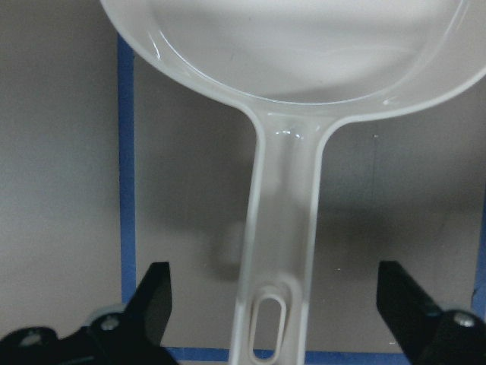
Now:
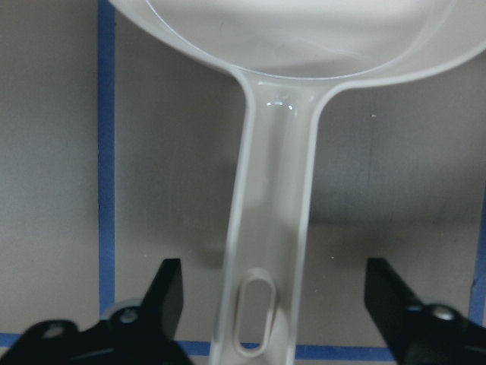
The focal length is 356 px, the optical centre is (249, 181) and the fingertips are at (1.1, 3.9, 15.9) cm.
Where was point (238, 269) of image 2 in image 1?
[252, 283]
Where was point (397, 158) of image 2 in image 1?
[399, 175]
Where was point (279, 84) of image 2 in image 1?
[287, 114]
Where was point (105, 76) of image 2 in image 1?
[125, 100]
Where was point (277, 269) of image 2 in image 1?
[287, 282]
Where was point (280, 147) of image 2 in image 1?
[288, 172]
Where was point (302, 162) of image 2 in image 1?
[309, 185]
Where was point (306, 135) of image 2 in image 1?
[312, 163]
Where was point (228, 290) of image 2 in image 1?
[244, 303]
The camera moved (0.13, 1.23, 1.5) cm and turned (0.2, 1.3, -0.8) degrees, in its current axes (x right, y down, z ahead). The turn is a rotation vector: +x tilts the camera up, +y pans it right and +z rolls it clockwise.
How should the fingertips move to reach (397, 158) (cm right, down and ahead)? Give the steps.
Same point in image 1: (399, 175)
Lens distortion: small
Without the rotation = (399, 175) rotated by (-0.2, -1.3, 0.8) degrees = (390, 178)
Disparity in y = 178 - 158 = 20 px
Pixels from centre = 178 - 181 = -3 px
Depth = (focal length * move down - pixels from centre * move ahead) / disparity = (356 * 1.23 - (-3) * 1.5) / 20 = (437.88 - (-4.5)) / 20 = 442.38 / 20 = 22.1 cm
Right of the camera = (x - centre x) * depth / focal length = (397 - 249) * 22.1 / 356 = 9.2 cm
Down from the camera = (y - centre y) * depth / focal length = (158 - 181) * 22.1 / 356 = -1.4 cm
From the fingertips = (right, down, depth) - fingertips = (9.2, -1.4, 22.1) - (1.1, 3.9, 15.9) = (8.1, -5.3, 6.2) cm
Between the fingers? no
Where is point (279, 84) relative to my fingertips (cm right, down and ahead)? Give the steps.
Same point in image 1: (287, 114)
Lens distortion: small
Without the rotation = (287, 114) rotated by (-0.2, -1.3, 0.8) degrees = (280, 116)
Disparity in y = 116 - 84 = 32 px
Pixels from centre = 116 - 181 = -65 px
Depth = (focal length * move down - pixels from centre * move ahead) / disparity = (356 * 1.23 - (-65) * 1.5) / 32 = (437.88 - (-97.5)) / 32 = 535.38 / 32 = 16.7 cm
Right of the camera = (x - centre x) * depth / focal length = (279 - 249) * 16.7 / 356 = 1.4 cm
Down from the camera = (y - centre y) * depth / focal length = (84 - 181) * 16.7 / 356 = -4.6 cm
From the fingertips = (right, down, depth) - fingertips = (1.4, -4.6, 16.7) - (1.1, 3.9, 15.9) = (0.3, -8.5, 0.8) cm
Between the fingers? no
